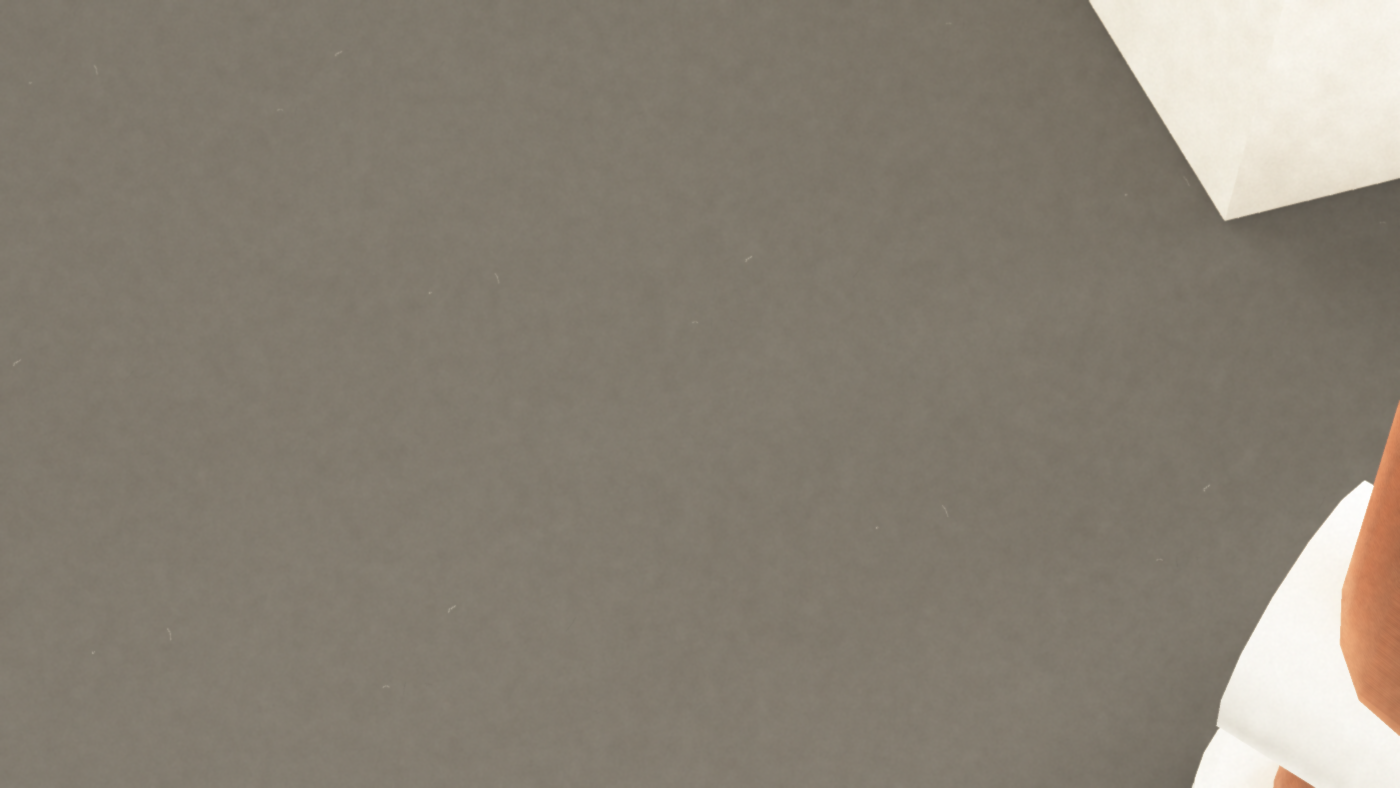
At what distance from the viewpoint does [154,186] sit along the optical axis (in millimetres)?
883

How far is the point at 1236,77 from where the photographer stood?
860 mm

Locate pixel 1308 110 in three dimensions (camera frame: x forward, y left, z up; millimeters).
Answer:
(863, -183, 85)

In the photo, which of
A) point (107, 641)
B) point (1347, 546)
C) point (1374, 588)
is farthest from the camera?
point (107, 641)

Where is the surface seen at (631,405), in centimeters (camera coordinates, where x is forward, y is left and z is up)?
(83.7, 2.0, -0.3)

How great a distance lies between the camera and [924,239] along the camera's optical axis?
882 mm

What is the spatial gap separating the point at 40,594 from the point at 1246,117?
1.244 ft

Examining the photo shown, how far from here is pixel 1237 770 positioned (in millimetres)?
726

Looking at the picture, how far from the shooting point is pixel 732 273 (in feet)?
2.856

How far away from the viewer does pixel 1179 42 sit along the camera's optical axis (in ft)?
2.928

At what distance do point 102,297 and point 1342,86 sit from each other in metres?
0.376

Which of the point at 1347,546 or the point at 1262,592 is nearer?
the point at 1347,546

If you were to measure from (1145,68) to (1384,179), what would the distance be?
83mm

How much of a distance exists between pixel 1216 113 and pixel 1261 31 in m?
0.047

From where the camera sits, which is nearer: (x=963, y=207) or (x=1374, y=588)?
(x=1374, y=588)

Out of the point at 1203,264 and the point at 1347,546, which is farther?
the point at 1203,264

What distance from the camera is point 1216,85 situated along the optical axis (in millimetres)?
875

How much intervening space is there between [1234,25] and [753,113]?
0.156m

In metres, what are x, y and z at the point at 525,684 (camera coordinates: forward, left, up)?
(0.775, 0.047, -0.079)

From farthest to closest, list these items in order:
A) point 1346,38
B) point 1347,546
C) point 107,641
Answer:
point 1346,38
point 107,641
point 1347,546

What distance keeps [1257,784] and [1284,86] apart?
0.230 metres

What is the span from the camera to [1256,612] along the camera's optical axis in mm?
800

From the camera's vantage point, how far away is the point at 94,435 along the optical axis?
0.822 m
